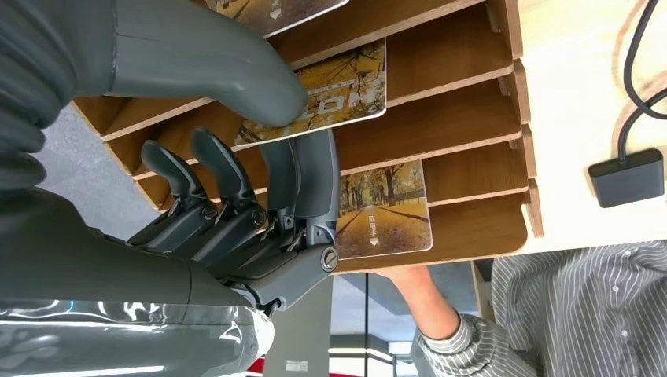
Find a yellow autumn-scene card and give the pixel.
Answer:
(350, 82)

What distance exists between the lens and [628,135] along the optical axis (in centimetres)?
28.5
